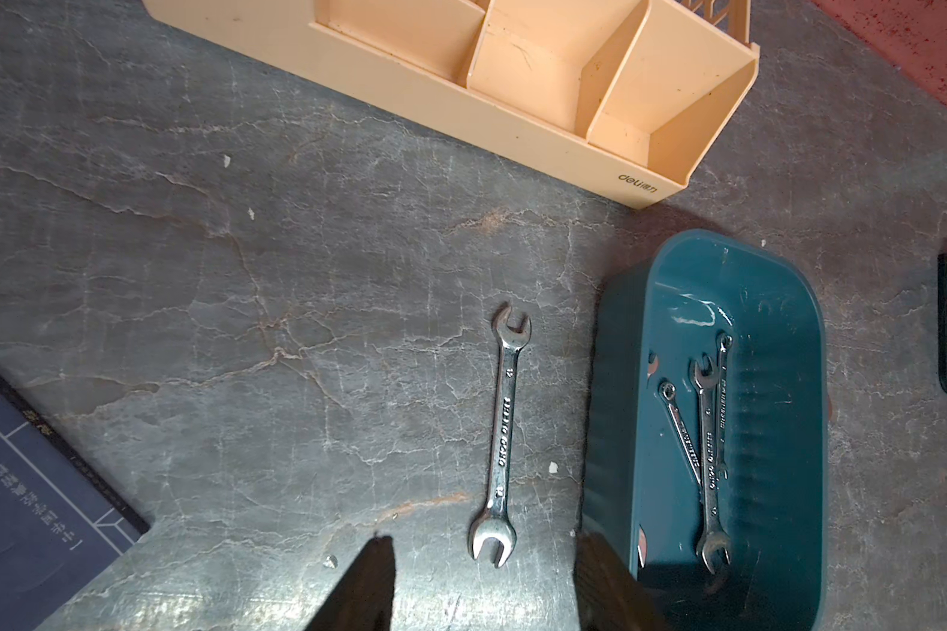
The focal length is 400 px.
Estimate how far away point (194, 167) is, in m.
0.213
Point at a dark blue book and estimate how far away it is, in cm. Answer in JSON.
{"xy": [24, 522], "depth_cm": 16.9}
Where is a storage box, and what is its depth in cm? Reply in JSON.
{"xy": [563, 68], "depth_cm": 26.6}
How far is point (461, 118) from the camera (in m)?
0.244
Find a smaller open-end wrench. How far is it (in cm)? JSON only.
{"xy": [715, 540], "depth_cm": 30.4}
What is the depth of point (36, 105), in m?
0.192
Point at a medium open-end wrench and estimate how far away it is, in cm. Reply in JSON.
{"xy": [491, 525], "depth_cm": 24.7}
